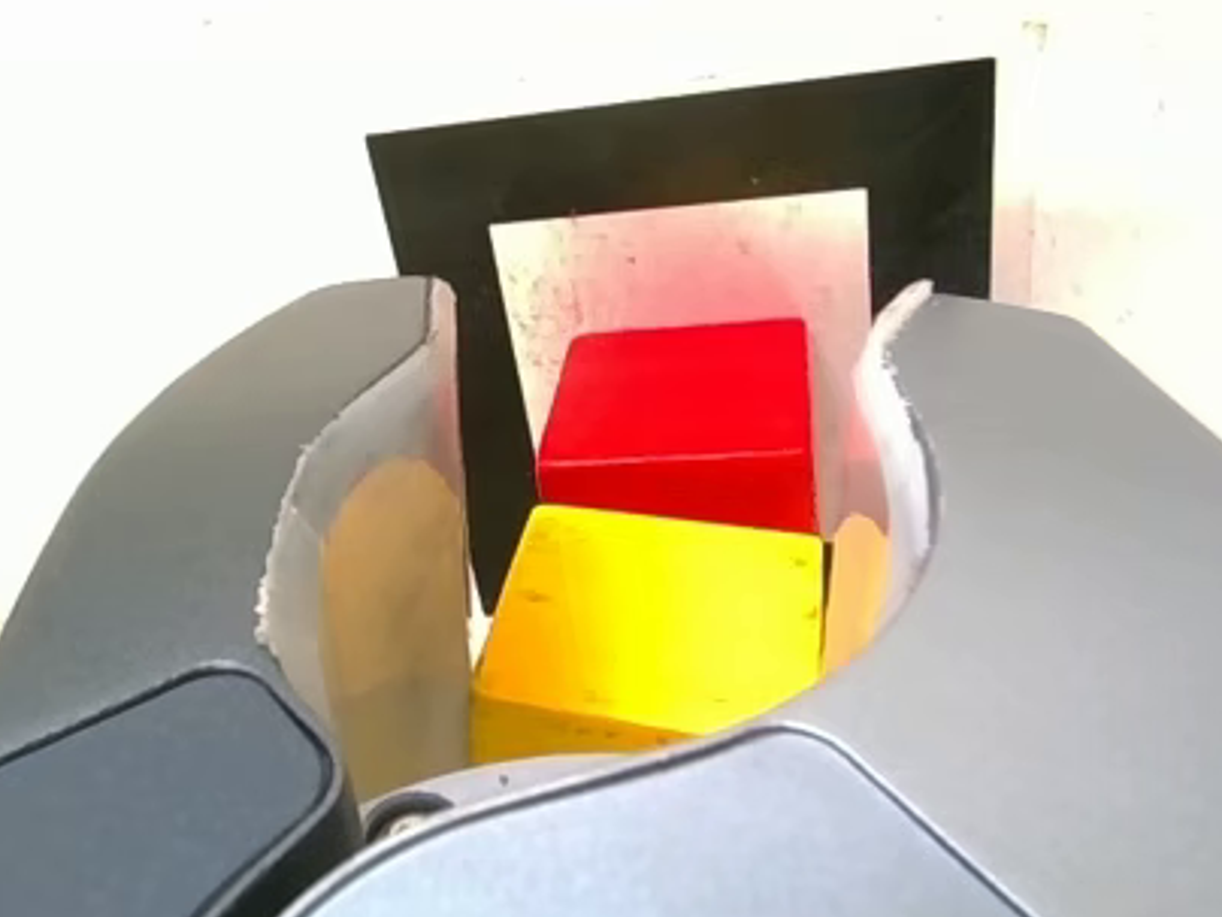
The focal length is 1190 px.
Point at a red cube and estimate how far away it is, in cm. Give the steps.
Pixel: (682, 425)
Endpoints: (545, 425), (812, 425)
Apparent span = 812 - 545 = 267 px
Actual span ≈ 4.0 cm
Distance = focal length * actual span / apparent span = 1190 * 4.0 / 267 = 17.8 cm
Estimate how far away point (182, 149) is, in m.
0.208
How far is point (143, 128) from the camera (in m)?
0.207
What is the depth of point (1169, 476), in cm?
7.6
